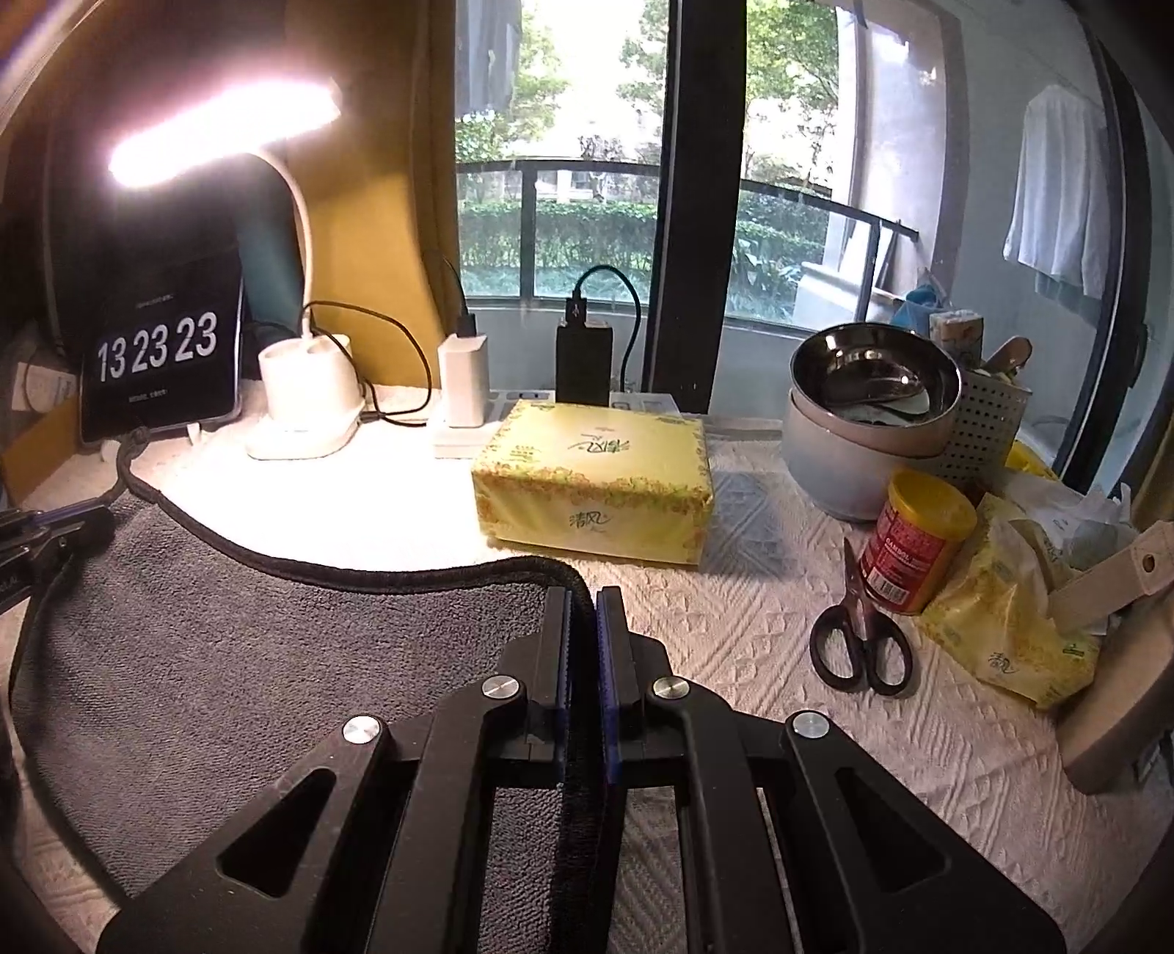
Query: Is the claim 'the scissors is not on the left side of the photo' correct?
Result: yes
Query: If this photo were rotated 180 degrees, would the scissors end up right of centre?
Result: no
